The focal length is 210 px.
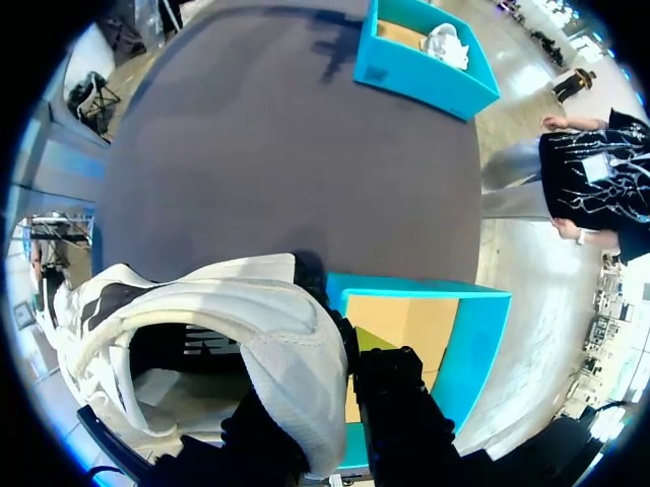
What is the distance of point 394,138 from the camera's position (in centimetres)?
37.7

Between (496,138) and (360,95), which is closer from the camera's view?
(360,95)

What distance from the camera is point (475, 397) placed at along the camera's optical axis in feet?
0.92

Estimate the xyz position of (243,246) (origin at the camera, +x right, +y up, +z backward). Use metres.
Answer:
(-0.164, 0.006, -0.340)

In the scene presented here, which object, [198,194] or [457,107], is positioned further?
[457,107]

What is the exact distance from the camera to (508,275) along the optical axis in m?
1.39

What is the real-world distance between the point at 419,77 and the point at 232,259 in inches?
19.83

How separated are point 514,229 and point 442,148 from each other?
64.64 inches

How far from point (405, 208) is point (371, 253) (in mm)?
108

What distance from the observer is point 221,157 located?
1.070ft

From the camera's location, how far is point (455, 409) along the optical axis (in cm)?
31.2

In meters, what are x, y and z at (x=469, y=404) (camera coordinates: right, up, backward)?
(0.263, -0.313, -0.285)

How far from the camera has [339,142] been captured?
1.182 feet

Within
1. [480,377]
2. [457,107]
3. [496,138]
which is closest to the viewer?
[480,377]

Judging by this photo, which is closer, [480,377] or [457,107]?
[480,377]

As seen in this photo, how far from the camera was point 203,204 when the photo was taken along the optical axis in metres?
0.33

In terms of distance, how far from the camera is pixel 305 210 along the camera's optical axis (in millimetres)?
355

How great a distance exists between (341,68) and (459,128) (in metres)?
0.31

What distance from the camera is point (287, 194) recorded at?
0.35m

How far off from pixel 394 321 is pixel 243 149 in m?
0.43

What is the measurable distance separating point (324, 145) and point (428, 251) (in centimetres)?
28.1

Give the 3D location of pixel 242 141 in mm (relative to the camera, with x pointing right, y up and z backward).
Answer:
(-180, 200, -331)

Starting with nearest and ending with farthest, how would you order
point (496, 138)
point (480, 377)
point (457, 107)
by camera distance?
point (480, 377)
point (457, 107)
point (496, 138)
